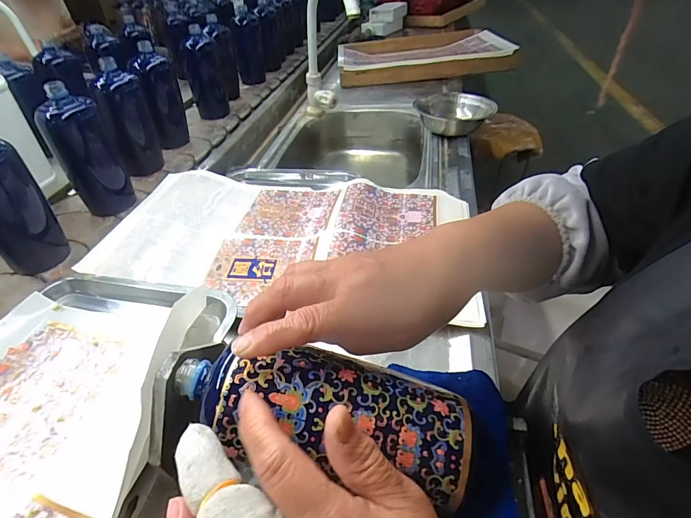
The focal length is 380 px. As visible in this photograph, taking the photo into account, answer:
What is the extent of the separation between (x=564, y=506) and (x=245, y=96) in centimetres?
110.8

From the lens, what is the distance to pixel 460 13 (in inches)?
75.45

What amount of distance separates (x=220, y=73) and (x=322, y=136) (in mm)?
324

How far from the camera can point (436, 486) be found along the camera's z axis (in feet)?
0.71

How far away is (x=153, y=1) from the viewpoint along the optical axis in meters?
1.64

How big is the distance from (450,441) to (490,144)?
1366mm

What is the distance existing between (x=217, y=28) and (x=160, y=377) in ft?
3.46

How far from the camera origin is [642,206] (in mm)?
280

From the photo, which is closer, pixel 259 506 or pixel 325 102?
pixel 259 506

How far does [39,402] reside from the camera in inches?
12.82

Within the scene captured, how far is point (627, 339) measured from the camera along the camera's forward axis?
220 millimetres

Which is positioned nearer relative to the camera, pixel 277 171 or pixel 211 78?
pixel 277 171

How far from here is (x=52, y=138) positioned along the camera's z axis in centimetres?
52.3

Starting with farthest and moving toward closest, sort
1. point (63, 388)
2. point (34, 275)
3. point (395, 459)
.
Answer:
1. point (34, 275)
2. point (63, 388)
3. point (395, 459)

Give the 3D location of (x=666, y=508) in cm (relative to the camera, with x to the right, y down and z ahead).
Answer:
(12.2, 9.6, 15.2)

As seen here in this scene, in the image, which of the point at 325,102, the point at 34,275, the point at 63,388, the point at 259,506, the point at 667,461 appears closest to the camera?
the point at 667,461

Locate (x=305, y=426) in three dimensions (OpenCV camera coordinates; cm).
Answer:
(-2.4, 9.5, 21.4)

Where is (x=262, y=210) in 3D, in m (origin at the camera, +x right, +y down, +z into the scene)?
(-0.138, -0.079, 0.617)

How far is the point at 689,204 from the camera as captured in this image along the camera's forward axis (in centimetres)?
23.8

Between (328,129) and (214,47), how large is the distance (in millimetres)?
341

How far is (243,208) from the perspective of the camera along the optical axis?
62.8cm

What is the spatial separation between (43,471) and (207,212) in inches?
15.90

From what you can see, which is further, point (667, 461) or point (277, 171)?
point (277, 171)
